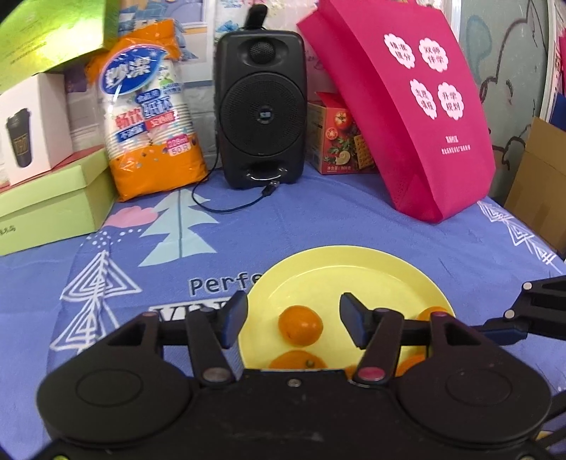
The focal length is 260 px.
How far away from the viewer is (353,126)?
0.386 meters

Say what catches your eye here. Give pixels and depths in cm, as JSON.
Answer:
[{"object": "pink bag", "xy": [407, 106], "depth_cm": 31.2}, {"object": "yellow plate", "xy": [354, 269], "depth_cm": 26.4}, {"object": "black speaker", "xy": [260, 124], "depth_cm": 33.2}, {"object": "small orange", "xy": [301, 325], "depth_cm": 18.6}, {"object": "cup pack", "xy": [152, 120], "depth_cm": 31.2}]

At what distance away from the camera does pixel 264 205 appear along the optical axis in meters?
0.348

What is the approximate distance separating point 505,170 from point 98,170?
4.400 feet

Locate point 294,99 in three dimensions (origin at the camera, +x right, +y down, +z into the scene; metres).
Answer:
(0.003, -0.182, 0.327)

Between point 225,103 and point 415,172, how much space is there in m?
0.263

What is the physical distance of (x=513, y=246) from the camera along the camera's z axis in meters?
0.304

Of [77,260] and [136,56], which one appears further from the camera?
[136,56]

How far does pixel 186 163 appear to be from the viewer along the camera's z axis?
0.359 meters

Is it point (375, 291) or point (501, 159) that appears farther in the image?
point (501, 159)

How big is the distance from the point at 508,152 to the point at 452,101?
0.759m

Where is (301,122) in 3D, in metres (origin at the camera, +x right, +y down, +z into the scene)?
(0.012, -0.155, 0.348)

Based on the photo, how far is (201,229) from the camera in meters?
0.302

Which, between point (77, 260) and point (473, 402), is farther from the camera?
point (77, 260)

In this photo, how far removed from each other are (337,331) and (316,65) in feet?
1.454

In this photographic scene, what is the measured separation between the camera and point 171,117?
0.324 m

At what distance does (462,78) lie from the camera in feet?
1.230

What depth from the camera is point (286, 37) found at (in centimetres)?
28.0
